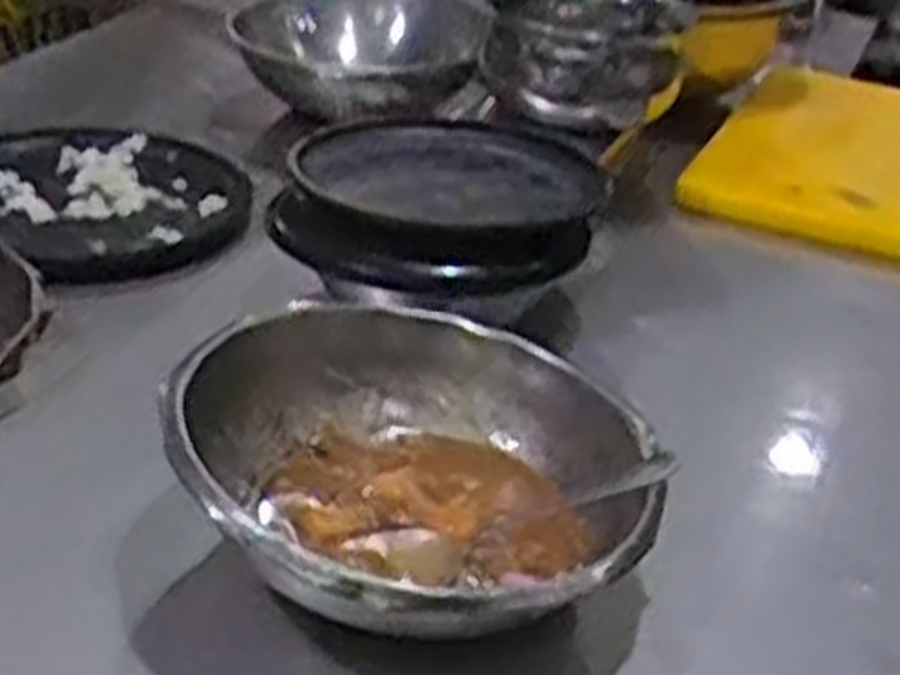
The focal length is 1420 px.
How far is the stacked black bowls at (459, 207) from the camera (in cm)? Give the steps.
Opposite edges: (274, 198), (601, 211)
True span ~ 26.8 cm
Apparent span = sqrt((601 - 274)**2 + (211 - 198)**2) = 327 px
Distance = focal length * true span / apparent span = 1420 * 26.8 / 327 = 116.4 cm
